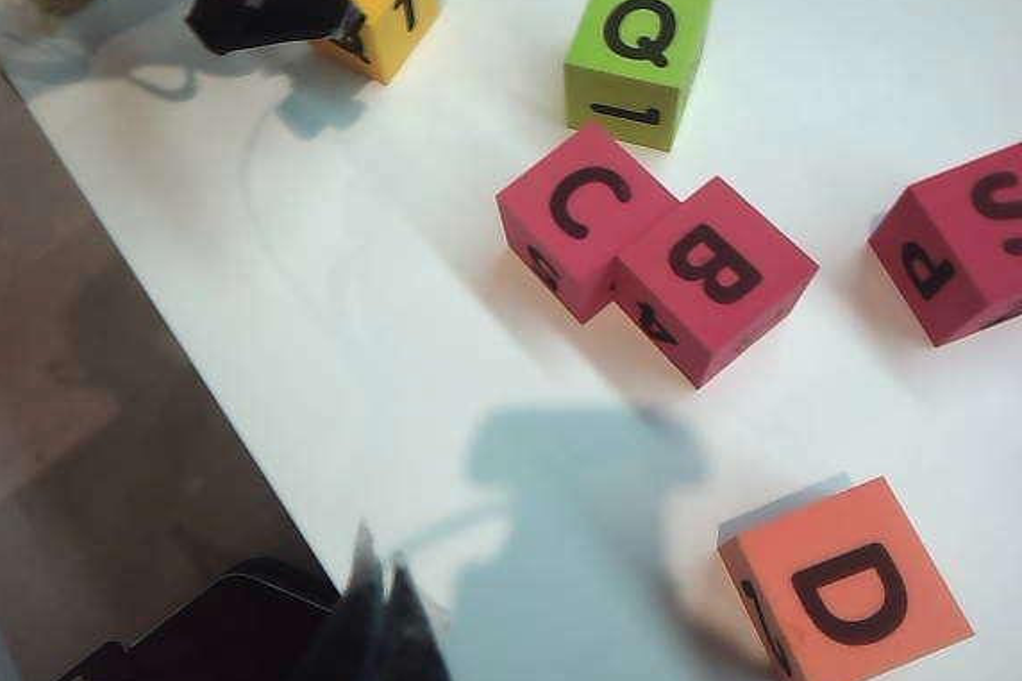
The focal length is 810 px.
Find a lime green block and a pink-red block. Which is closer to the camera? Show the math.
Lime green block: pixel (638, 42), depth ≈ 33.9 cm
Pink-red block: pixel (947, 242), depth ≈ 28.6 cm
Comparison: 28.6 < 33.9
Closer to the camera: pink-red block
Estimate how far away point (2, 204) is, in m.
1.360
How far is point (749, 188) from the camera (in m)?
0.359
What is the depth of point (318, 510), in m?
0.337
